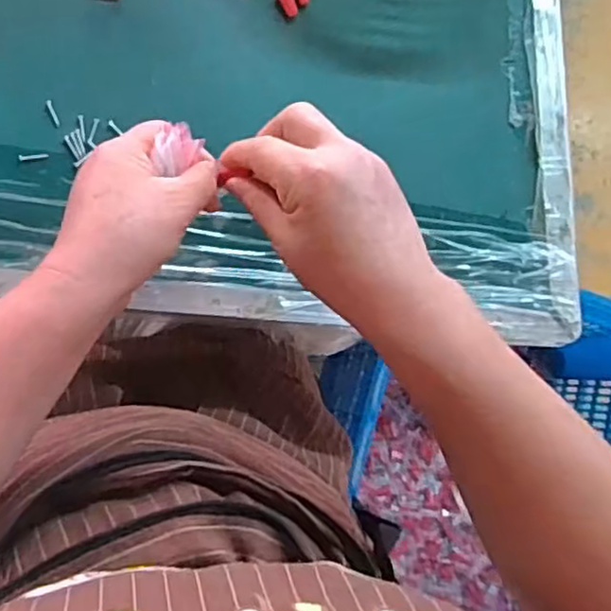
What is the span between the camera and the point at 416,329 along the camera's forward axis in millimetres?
343

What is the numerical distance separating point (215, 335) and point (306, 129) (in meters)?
0.229

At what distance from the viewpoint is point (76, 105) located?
46.8 centimetres

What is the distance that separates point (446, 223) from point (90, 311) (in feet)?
0.970

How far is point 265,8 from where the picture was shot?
0.507m

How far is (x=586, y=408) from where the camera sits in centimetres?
120.7

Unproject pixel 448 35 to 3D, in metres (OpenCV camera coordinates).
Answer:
(0.115, -0.223, 0.534)

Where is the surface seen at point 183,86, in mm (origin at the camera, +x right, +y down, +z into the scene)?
(-97, -175, 496)

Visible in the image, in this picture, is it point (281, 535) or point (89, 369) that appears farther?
point (89, 369)

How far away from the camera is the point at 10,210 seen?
0.449 metres

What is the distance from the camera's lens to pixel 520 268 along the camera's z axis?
0.521 meters

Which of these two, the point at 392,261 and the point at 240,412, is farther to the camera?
the point at 240,412

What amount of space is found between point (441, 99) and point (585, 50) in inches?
42.24

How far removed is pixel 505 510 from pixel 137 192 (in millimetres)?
238

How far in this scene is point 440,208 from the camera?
0.513 metres

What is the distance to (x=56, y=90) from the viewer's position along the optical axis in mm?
464

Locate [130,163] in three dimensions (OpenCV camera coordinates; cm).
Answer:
(-9.5, -7.8, 34.1)

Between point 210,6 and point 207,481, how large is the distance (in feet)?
1.187

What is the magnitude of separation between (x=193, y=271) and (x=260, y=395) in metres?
0.126

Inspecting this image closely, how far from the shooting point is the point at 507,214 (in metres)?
0.519
